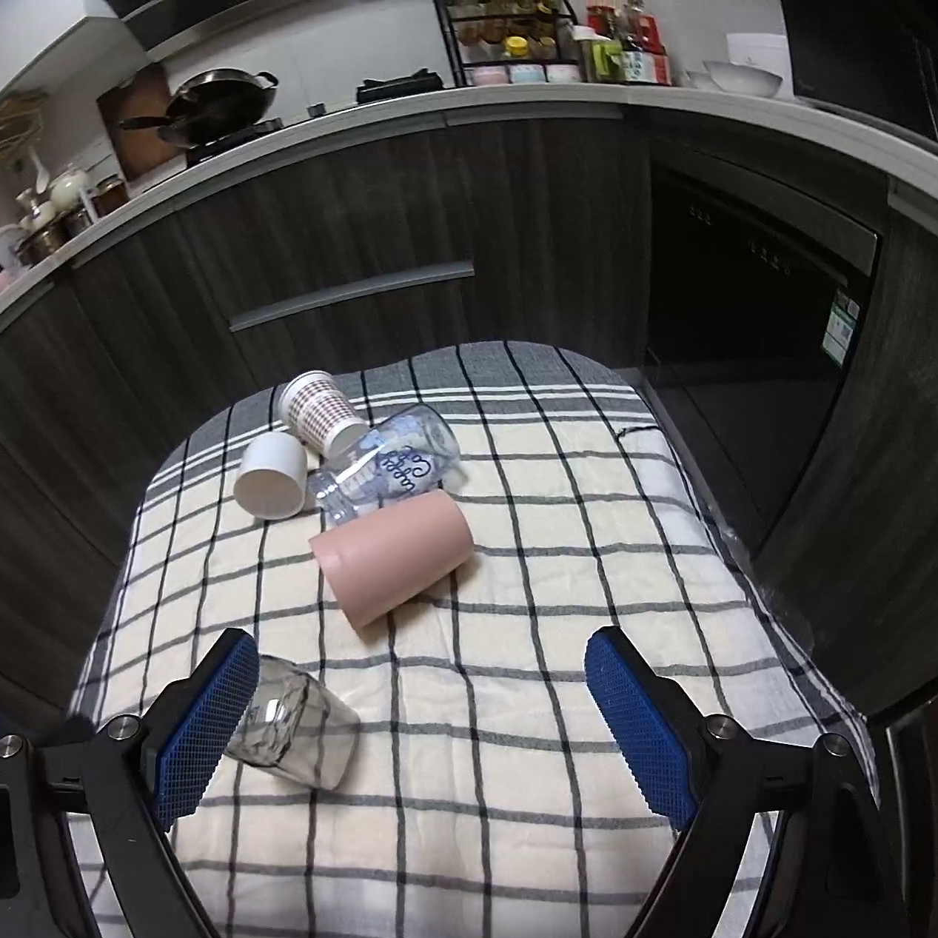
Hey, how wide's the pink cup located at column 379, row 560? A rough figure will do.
~7 centimeters
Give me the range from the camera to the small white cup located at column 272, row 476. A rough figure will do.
~39 centimeters
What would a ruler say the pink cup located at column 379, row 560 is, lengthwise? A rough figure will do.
~11 centimeters
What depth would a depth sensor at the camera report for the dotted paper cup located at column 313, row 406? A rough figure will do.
~44 centimeters
